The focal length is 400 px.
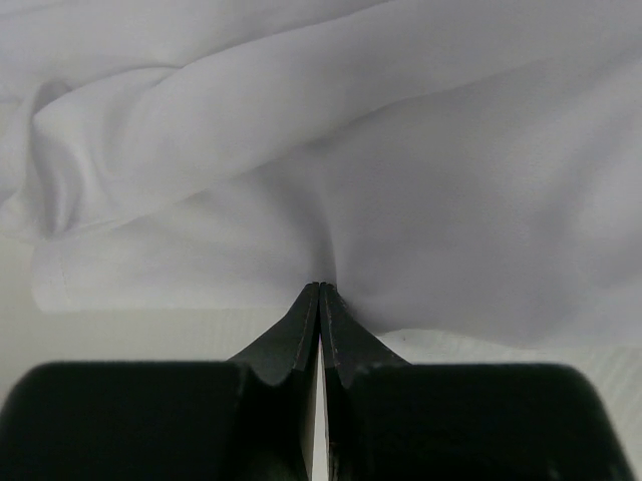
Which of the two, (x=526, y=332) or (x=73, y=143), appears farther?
(x=73, y=143)

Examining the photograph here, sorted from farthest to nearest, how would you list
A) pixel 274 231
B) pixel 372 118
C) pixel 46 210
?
pixel 46 210
pixel 274 231
pixel 372 118

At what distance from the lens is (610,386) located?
12.2 centimetres

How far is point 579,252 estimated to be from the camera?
0.366ft

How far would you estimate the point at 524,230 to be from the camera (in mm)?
116

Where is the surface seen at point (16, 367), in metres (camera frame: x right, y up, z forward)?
(-0.174, -0.068, 0.221)

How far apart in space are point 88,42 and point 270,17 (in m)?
0.071

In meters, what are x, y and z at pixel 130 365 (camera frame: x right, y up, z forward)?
(-0.016, -0.010, 0.033)

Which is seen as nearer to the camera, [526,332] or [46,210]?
[526,332]

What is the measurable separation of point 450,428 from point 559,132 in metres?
0.104

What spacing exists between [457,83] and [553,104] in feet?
0.085

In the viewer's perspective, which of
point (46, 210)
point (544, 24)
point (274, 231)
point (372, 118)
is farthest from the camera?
point (46, 210)

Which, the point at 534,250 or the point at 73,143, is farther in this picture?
the point at 73,143

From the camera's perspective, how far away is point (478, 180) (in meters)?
0.116

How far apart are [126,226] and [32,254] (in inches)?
2.38

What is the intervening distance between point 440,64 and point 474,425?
0.106 m

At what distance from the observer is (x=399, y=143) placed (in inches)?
4.78

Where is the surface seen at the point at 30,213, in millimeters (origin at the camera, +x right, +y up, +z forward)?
(-125, 14, 166)

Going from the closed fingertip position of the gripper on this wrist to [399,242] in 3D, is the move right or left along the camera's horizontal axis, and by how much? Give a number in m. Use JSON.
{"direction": "right", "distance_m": 0.027}

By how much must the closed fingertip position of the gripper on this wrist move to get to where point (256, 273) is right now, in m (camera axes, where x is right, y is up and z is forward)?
(-0.024, 0.007, 0.001)

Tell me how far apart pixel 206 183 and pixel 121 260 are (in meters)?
0.057

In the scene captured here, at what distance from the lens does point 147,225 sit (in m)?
0.159

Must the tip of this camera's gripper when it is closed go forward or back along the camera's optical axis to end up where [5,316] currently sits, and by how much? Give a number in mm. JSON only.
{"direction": "forward", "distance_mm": 58}

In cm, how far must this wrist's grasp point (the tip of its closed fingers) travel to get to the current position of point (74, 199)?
10.8

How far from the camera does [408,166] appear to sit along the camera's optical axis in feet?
0.400

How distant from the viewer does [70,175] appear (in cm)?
15.7

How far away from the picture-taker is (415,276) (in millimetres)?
130
